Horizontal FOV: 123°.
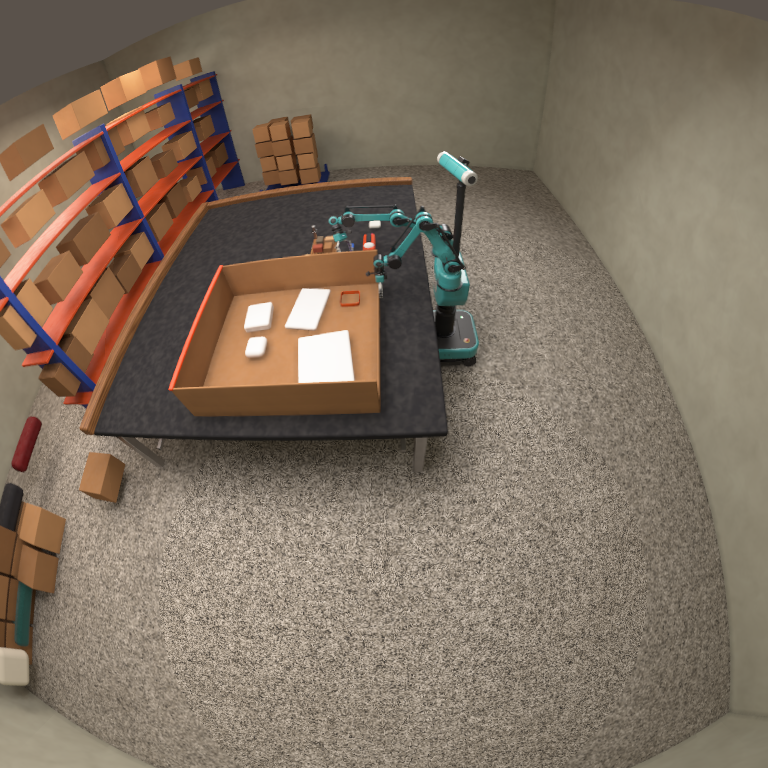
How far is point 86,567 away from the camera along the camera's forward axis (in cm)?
202.4

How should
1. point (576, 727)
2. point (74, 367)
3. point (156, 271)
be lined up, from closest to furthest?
point (576, 727) < point (74, 367) < point (156, 271)

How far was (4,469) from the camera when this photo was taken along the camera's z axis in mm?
2434

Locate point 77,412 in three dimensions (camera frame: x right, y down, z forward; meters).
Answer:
(-3.405, 0.317, 2.922)

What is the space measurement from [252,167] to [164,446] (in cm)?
520.8

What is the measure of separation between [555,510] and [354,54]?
6.313 m

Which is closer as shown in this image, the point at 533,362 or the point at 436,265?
the point at 436,265

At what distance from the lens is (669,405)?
8.595 ft

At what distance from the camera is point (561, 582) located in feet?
6.399

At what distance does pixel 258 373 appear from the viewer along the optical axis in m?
2.059

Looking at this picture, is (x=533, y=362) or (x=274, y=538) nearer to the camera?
(x=274, y=538)

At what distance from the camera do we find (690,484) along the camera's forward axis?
2183 mm

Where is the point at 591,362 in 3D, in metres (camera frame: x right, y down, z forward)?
(1.937, -0.201, 2.937)

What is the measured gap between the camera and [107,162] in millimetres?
2229

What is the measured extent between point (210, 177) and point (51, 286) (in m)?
3.319

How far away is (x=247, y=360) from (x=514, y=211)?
13.998ft

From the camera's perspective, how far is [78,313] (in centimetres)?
228.9

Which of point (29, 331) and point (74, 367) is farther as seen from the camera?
point (74, 367)

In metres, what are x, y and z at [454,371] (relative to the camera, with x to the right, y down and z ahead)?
(0.593, -0.105, 2.956)

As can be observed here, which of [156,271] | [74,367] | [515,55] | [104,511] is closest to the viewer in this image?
[74,367]

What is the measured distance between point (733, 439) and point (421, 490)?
2.613 metres

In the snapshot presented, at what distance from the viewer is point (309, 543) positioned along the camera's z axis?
7.313 feet

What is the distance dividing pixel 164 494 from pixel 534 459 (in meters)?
2.942
